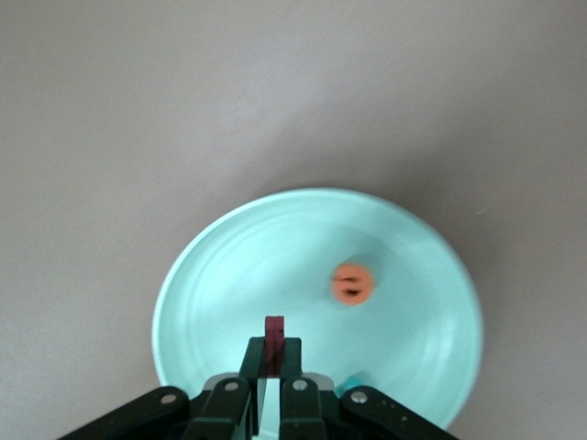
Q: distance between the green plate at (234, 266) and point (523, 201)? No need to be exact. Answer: 18cm.
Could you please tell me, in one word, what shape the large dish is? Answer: Round
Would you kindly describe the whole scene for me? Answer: A pale turquoise plate sits on a plain grey surface, with a small orange object resting on it. Black gripper parts reach in from the bottom of the view, with a dark red piece at the tip. A small blue-green item is partly hidden behind the gripper.
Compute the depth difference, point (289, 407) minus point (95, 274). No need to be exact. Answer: -13cm.
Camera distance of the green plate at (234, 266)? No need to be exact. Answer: 22cm.
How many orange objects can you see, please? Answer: There is one orange object.
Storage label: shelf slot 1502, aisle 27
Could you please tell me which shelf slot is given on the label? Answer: Shelf slot 1502
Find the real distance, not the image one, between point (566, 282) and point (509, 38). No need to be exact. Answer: 16cm.
